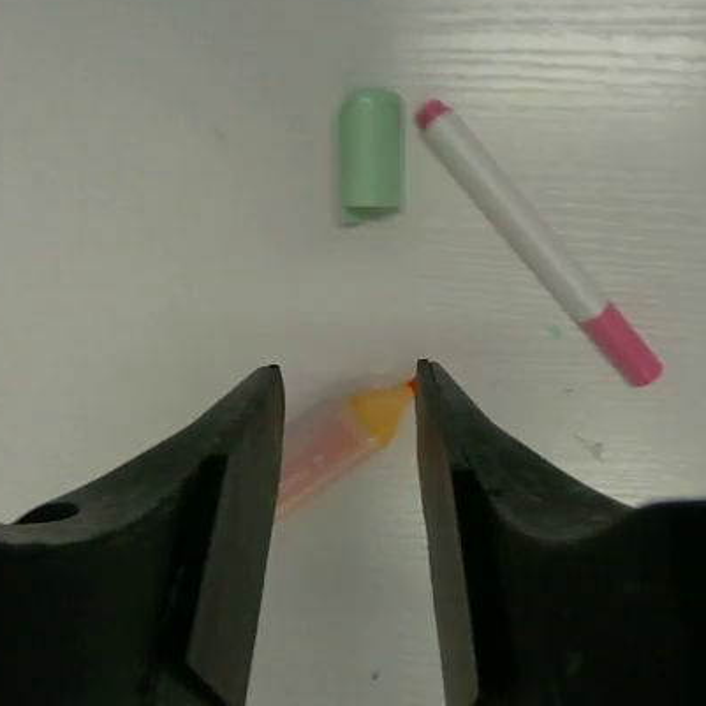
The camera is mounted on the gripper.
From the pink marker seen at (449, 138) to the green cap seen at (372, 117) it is 3 centimetres.
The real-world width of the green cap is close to 2 centimetres.
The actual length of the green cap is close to 4 centimetres.
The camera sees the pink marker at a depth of 25 centimetres.
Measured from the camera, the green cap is 24 centimetres away.
